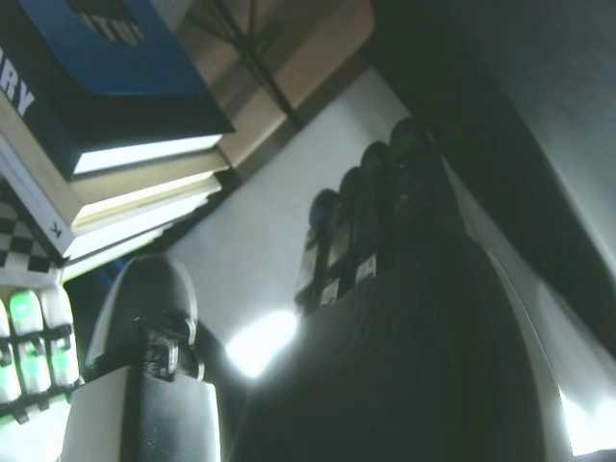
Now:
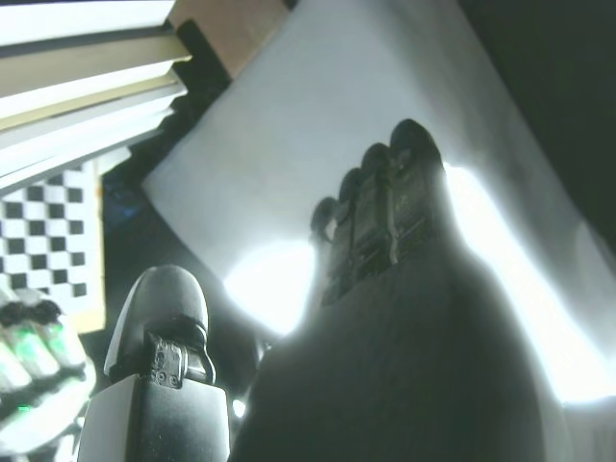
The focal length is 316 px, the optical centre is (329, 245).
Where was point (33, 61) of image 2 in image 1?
[135, 173]
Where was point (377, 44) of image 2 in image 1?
[355, 155]
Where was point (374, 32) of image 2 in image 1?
[353, 147]
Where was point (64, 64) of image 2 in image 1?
[152, 174]
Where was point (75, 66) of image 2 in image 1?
[158, 176]
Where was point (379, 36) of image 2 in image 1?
[356, 150]
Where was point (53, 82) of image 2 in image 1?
[146, 185]
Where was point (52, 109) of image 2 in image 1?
[137, 201]
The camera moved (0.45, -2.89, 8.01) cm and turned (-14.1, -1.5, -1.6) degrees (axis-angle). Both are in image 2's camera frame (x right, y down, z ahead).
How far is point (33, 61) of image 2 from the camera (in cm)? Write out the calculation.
Match in image 1: (135, 173)
Lens distortion: too large to triangulate
Estimated depth ≈ 15.8 cm
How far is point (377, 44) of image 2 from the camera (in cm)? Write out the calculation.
Match in image 1: (355, 155)
Lens distortion: small
Corrected for the turn = (355, 155) rotated by (14.1, 1.5, 1.6) degrees = (371, 63)
Shift in y = 63 − 44 = 19 px
Pixels from centre = 63 − 245 = -182 px
Depth = (focal length × move down − pixels from centre × move ahead) / shift = (316 × (-2.89) − (-182) × 8.01) / 19 = (-913.24 − (-1457.82)) / 19 = 544.58 / 19 = 28.7 cm
